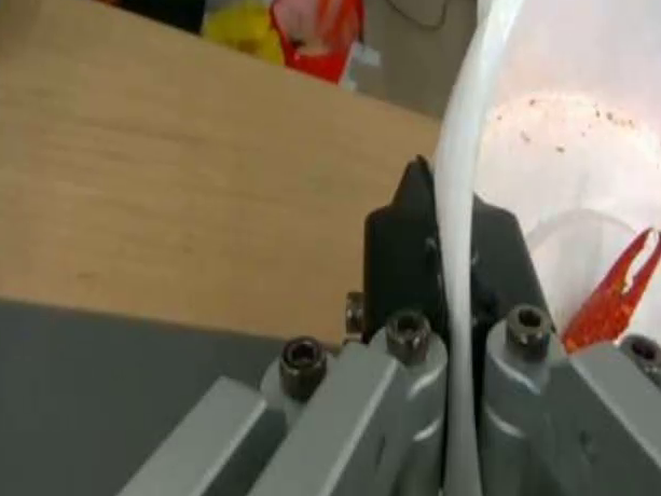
### How far away from the viewer does the spot at pixel (457, 329) sit, in mm? A rough figure will do. Tell me briefly.
Roughly 108 millimeters from the viewpoint.

### Straight-line distance, the spot at pixel (608, 15) to the spot at pixel (434, 95), in mm? A rough figure will do. Tell me briefly.
Best guess: 1837 millimeters.

### Does the spot at pixel (521, 336) sit beyond the 64 millimeters mark from the camera? Reply YES or NO.
YES

### Depth reading at the spot at pixel (339, 237), in mm? A rough figure will do. Answer in a sentence.
That's 569 millimeters.

### So which is further, the spot at pixel (383, 14) or the spot at pixel (608, 15)? Tell me briefly.
Looks like the spot at pixel (383, 14).

### Work out how far the spot at pixel (521, 336) is from the spot at pixel (383, 14). [mm] A rough figure will do. Tell me briefly.
Best guess: 2079 millimeters.

